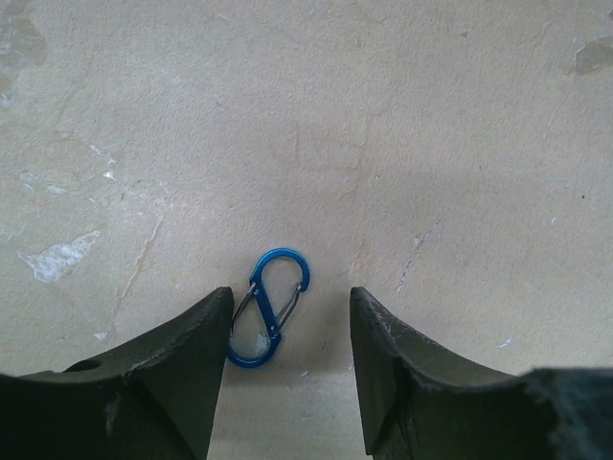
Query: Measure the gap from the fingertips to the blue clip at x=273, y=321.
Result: I estimate 0.6 in.
